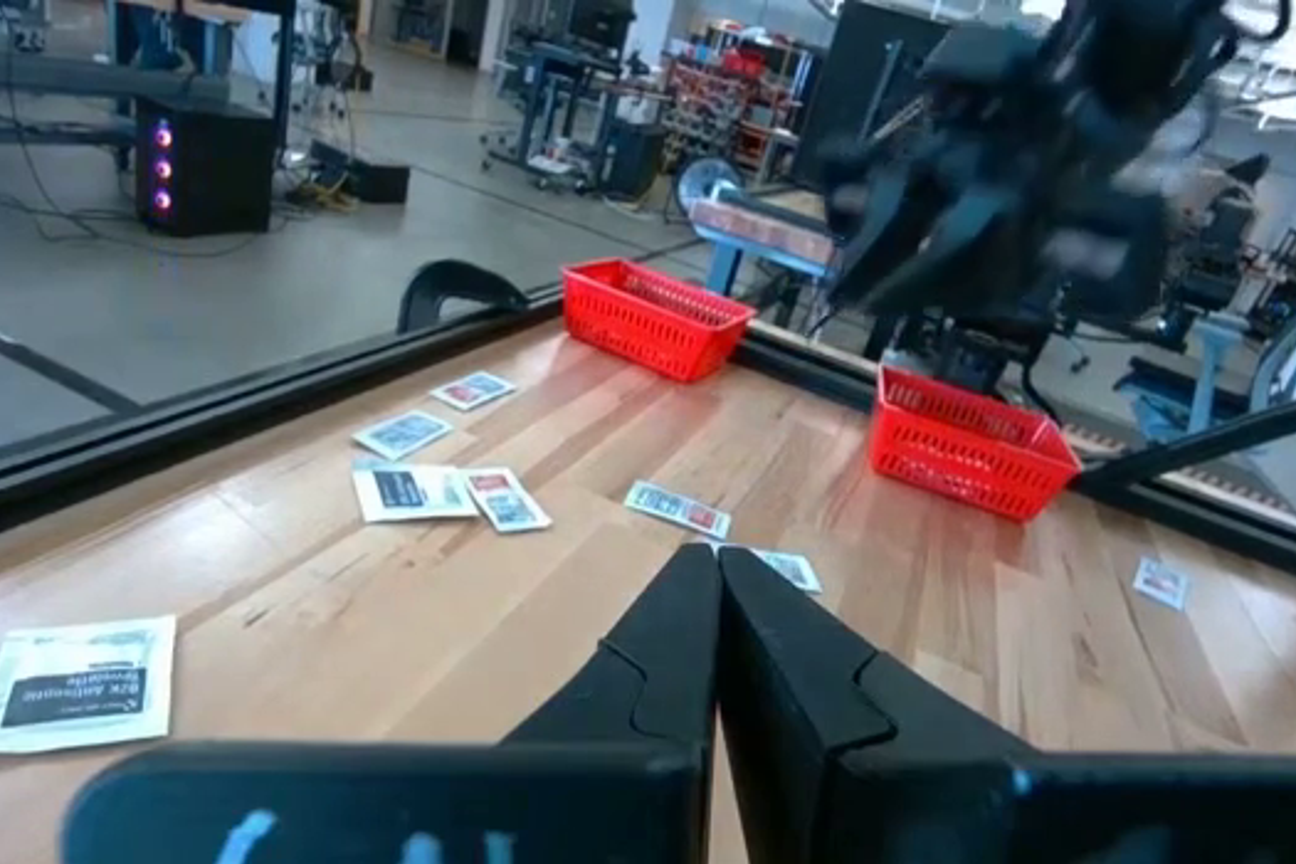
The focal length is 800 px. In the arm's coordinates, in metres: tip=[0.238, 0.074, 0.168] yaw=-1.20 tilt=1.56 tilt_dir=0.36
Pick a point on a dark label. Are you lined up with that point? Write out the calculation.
Dark label: pixel (50, 699)
Where the gripper would land, going straight down: below the image
Error right in the image ≈ -0.169 m
Error up in the image ≈ 0.112 m
Image right, in the arm's axes = (cos(yaw), sin(yaw)) = (cos(-1.20), sin(-1.20)) = (0.362, -0.932)
Image up, in the arm's axes = (-sin(yaw), cos(yaw)) = (0.932, 0.362)
Move = error right * image right + error up * image up = -0.169 * (0.362, -0.932) + 0.112 * (0.932, 0.362) = (0.043, 0.198) m
Goal = tip + move = (0.238, 0.074) + (0.043, 0.198) = (0.281, 0.272) m
Distance to move = sqrt(0.043^2 + 0.198^2) = 0.203 m
Lined up (within 0.02 m)? 0.203 >= 0.02, so no
